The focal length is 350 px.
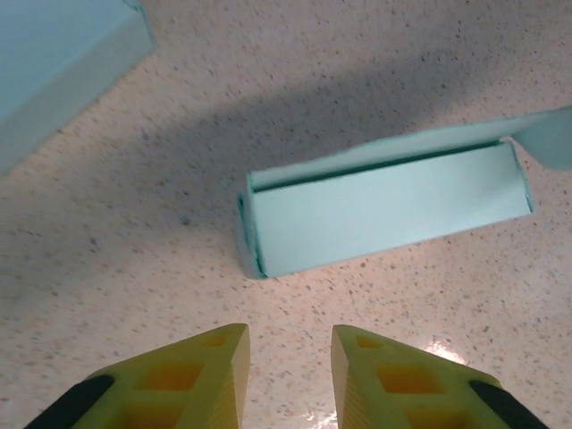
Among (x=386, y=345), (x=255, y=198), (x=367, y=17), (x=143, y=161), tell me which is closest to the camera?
(x=386, y=345)

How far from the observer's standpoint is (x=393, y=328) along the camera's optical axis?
260 millimetres

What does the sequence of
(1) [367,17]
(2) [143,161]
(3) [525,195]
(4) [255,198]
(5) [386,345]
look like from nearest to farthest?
(5) [386,345] < (4) [255,198] < (3) [525,195] < (2) [143,161] < (1) [367,17]

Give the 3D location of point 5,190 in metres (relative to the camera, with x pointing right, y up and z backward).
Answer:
(-0.196, 0.016, -0.240)

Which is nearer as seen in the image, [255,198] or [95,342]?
[255,198]

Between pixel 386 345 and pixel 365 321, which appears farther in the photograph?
pixel 365 321

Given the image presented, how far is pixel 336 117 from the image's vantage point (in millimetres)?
290

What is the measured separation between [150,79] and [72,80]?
5.7 cm

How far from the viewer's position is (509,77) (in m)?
0.326

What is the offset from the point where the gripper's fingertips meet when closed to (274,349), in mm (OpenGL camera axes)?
(-9, -61, -152)

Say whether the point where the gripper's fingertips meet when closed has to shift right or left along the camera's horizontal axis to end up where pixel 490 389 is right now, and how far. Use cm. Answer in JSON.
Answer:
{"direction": "right", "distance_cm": 3.4}

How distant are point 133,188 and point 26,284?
0.307 ft

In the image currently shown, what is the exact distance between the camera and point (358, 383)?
0.062 m

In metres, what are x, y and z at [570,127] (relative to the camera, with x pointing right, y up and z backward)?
(0.125, 0.038, -0.152)

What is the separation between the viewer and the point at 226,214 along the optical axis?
0.260m

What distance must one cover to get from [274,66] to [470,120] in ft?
0.591

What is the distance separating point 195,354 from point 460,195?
0.507ft

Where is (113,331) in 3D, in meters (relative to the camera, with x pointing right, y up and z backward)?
(-0.116, -0.079, -0.232)

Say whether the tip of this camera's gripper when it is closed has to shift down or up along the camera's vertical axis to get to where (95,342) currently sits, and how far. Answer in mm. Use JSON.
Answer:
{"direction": "down", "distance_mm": 51}

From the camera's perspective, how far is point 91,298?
23.4 cm

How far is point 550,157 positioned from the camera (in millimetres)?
171

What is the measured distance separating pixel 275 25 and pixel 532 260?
296mm

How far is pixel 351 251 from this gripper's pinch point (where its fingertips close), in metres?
0.078

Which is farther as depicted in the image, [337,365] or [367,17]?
[367,17]

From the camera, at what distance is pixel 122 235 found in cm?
24.6

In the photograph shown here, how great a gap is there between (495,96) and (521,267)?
15.6cm

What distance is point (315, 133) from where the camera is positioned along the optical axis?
284 millimetres
